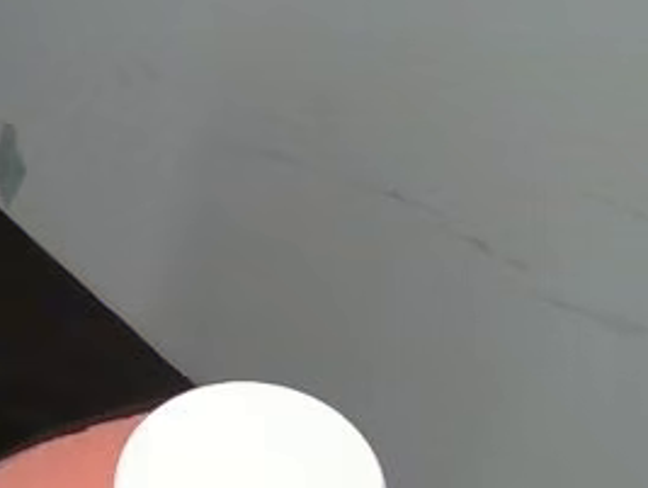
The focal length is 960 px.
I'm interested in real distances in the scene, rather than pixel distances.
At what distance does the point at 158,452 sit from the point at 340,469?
0.92 inches

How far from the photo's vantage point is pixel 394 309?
47.0 centimetres

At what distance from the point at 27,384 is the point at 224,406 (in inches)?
19.21

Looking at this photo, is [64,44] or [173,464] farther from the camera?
[64,44]

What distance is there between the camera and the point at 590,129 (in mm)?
376

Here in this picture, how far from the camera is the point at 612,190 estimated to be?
1.223 feet

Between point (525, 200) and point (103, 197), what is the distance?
1.195 feet

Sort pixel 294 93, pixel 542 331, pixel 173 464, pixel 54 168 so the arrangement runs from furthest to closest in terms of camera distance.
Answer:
pixel 54 168, pixel 294 93, pixel 542 331, pixel 173 464

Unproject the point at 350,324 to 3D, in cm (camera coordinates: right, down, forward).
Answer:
(1.2, 4.1, 49.4)

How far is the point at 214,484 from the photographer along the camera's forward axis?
11.8 cm

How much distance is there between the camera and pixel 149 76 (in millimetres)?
605

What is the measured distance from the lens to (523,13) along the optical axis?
0.390m

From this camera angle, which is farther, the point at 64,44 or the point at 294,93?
the point at 64,44

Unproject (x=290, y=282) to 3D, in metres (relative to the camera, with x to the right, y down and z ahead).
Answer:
(-0.020, 0.022, 0.528)

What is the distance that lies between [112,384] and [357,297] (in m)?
0.196

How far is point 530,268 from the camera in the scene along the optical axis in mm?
406

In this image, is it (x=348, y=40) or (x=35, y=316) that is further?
(x=35, y=316)

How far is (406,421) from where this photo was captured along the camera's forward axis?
1.554 ft

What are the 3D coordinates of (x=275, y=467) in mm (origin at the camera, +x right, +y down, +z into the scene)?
(-6, 29, 121)

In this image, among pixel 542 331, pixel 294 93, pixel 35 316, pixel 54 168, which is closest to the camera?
pixel 542 331

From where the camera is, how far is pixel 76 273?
732mm

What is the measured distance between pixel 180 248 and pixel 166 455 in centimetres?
49.5

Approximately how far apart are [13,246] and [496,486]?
1.543 ft
